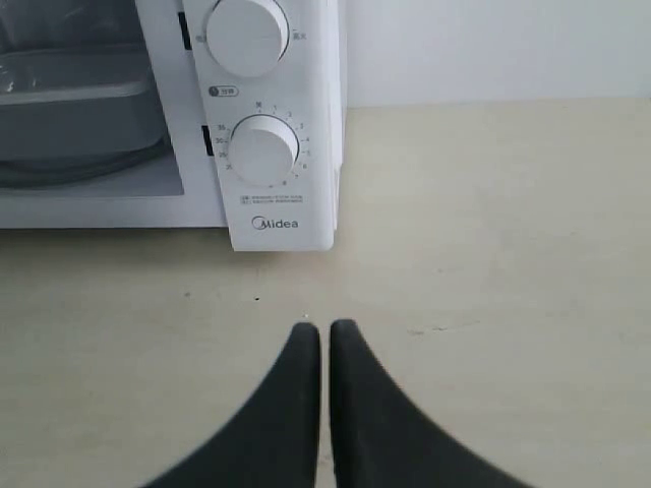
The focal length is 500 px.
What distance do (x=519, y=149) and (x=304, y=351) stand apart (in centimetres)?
49.8

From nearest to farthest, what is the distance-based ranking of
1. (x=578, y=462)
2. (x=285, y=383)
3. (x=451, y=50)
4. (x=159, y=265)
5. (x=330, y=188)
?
1. (x=285, y=383)
2. (x=578, y=462)
3. (x=330, y=188)
4. (x=159, y=265)
5. (x=451, y=50)

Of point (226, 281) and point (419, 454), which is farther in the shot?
point (226, 281)

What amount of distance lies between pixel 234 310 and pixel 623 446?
0.252 meters

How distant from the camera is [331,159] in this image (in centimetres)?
35.6

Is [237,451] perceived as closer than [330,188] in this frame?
Yes

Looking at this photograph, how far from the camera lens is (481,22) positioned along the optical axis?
55.4 centimetres

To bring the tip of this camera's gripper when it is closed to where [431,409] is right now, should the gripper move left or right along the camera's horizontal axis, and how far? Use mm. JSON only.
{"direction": "right", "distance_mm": 61}

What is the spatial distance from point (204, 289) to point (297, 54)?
0.193m

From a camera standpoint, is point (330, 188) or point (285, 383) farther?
point (330, 188)

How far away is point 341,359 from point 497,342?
26.6 cm

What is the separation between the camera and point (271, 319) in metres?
0.359

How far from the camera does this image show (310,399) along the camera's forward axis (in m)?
0.083

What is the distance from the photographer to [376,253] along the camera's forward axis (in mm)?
412

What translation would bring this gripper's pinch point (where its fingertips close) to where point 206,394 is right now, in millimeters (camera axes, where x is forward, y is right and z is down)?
(191, -74, 72)

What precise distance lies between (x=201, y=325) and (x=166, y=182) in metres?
0.113

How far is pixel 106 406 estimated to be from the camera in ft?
1.012

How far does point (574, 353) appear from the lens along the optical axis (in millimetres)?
321

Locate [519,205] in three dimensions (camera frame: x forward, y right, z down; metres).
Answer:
(0.456, 0.177, -0.016)

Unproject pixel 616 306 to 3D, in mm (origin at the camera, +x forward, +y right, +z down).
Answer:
(351, 203, 58)

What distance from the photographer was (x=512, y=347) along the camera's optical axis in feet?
1.074

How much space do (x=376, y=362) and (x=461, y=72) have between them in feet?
1.834

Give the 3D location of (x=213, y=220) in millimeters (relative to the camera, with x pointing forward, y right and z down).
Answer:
(383, -85, -3)

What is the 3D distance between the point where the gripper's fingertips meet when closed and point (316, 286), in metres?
0.265

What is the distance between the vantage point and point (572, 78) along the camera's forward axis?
0.592 metres

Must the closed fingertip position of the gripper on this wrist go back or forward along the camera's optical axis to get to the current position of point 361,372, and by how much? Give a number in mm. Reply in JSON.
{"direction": "back", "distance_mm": 30}

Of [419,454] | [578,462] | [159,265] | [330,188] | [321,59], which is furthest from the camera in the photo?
[159,265]
